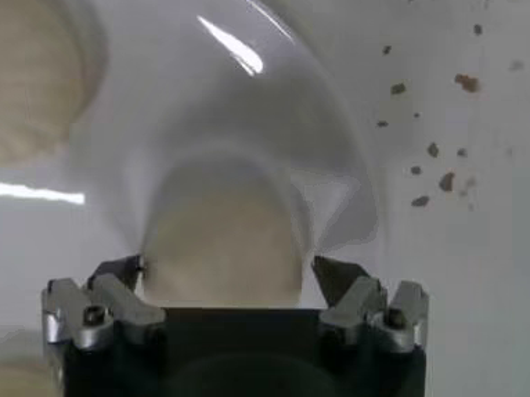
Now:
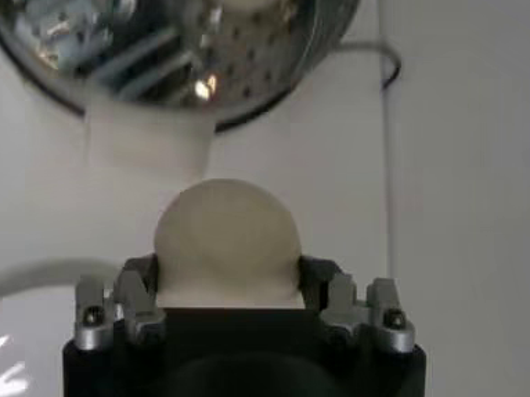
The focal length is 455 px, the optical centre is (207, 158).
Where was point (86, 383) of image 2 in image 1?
on the gripper
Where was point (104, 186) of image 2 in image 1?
out of view
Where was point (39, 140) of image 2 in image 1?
out of view
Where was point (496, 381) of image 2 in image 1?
out of view
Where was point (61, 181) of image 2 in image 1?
out of view
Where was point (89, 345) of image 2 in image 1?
on the gripper
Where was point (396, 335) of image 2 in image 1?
on the gripper
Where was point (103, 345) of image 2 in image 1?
on the gripper
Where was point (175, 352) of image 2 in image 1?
on the gripper
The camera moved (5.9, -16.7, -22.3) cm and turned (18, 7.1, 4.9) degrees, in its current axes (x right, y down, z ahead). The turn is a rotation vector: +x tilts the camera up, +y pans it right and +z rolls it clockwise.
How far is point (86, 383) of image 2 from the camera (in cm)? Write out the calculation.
In image 1: it moves with the camera, so can't triangulate
Depth by eye ≈ 13.1 cm
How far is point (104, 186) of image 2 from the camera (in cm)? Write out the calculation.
In image 1: out of view, so can't triangulate
Depth by eye ≈ 48.7 cm
